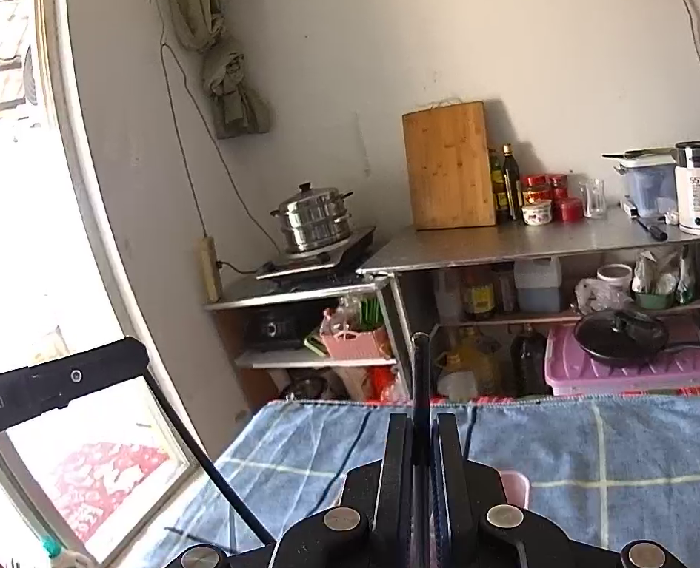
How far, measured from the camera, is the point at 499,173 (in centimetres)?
149.9

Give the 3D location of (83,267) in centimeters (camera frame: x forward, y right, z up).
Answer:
(143.6, -96.2, 7.4)

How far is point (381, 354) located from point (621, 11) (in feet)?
4.738

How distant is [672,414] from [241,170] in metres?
1.796

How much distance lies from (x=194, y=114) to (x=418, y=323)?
1.176 metres

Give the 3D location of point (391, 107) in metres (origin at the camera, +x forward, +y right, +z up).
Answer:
(1.631, 0.140, 0.668)

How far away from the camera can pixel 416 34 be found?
148.8 cm

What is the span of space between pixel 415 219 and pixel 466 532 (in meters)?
1.649

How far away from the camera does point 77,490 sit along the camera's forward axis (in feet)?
6.011

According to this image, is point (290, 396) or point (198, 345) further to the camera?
point (290, 396)

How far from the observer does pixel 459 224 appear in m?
1.590

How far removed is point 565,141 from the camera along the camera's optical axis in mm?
1398

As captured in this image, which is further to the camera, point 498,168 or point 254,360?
point 254,360

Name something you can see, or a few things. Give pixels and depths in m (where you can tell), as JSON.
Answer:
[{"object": "dark chopstick", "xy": [421, 380]}, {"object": "cloth", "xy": [642, 469], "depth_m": 0.397}]

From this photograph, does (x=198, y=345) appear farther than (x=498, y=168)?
Yes

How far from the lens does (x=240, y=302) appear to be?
158.9 cm

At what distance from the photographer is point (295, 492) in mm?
550

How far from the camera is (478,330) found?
1686 mm
